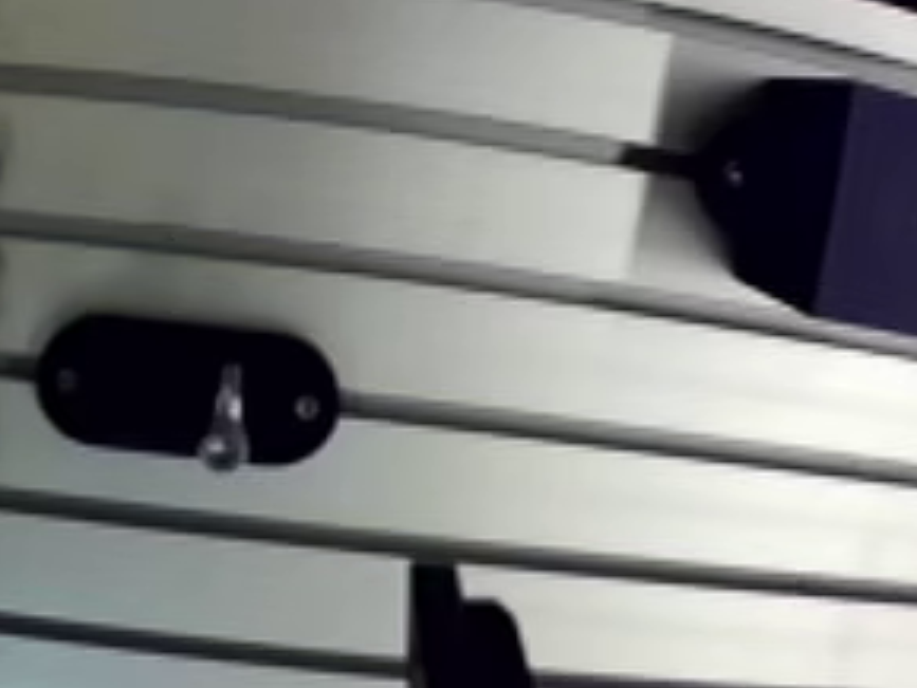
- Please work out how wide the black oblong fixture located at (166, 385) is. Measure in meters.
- 0.045 m
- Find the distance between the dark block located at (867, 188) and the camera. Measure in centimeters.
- 33.5 cm
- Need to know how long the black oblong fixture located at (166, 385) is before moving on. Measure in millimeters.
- 104 mm
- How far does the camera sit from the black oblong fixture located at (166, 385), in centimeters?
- 40.8 cm
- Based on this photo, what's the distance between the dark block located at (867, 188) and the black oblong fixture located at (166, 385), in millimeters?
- 236 mm
